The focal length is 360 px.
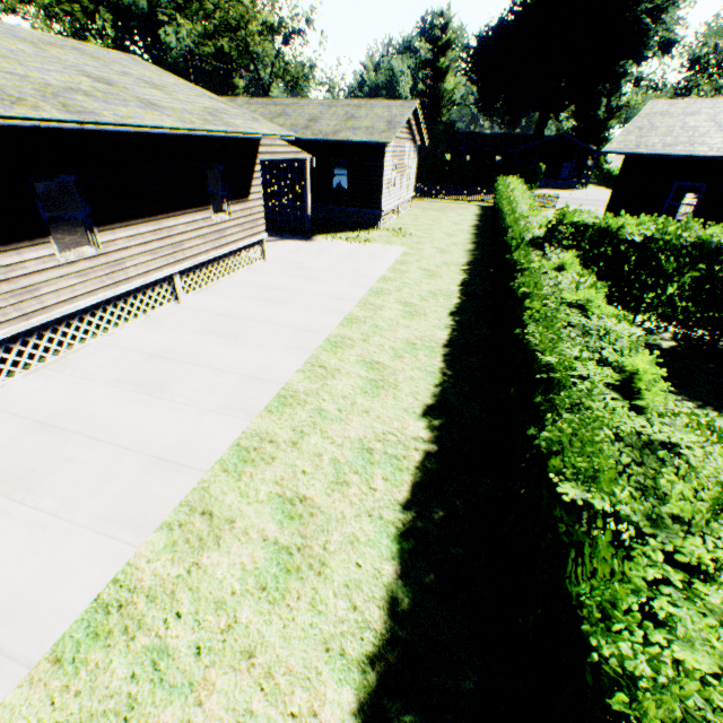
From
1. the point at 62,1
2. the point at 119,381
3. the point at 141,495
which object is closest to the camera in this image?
the point at 141,495

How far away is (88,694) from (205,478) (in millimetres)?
2464

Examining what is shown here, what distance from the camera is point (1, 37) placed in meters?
8.49

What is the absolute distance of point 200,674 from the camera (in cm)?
341

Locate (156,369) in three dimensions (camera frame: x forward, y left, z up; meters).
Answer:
(7.78, 4.41, -0.18)

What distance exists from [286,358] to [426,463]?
4.18 metres

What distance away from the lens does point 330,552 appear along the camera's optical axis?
4.47m

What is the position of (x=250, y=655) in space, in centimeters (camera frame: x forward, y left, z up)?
(355, 109, -289)

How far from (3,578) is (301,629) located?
3414 millimetres

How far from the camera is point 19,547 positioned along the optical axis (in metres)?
4.37

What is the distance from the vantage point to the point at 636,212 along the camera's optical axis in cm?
1566

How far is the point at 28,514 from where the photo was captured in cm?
475

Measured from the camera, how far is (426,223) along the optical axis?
79.2ft

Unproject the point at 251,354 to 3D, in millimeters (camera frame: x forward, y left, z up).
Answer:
(8508, 2592, 173)

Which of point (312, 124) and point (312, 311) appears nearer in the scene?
point (312, 311)

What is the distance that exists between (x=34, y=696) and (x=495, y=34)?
74.7m

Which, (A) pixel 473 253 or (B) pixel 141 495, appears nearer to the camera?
(B) pixel 141 495

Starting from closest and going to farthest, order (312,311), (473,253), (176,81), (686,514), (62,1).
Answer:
(686,514)
(312,311)
(176,81)
(473,253)
(62,1)

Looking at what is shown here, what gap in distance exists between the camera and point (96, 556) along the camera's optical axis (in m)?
4.31

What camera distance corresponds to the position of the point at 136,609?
3.86 m

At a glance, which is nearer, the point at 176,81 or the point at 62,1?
the point at 176,81

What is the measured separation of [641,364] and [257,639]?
5208mm

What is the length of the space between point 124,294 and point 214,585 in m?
7.90
